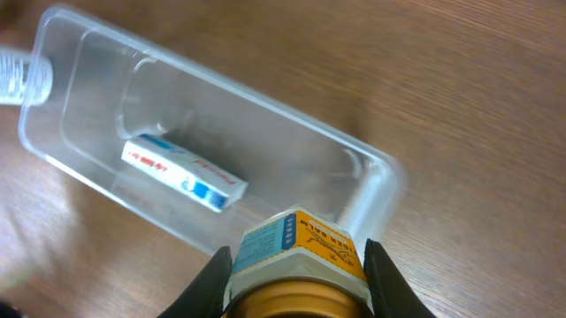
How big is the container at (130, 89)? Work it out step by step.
Physical size ≈ 35.6 cm
Opposite edges: (52, 88), (376, 239)
Size in pixels = √((376 − 52)² + (239 − 88)²) = 357 px
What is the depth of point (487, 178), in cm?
27.1
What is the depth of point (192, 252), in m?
0.355
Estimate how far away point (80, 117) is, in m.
0.368
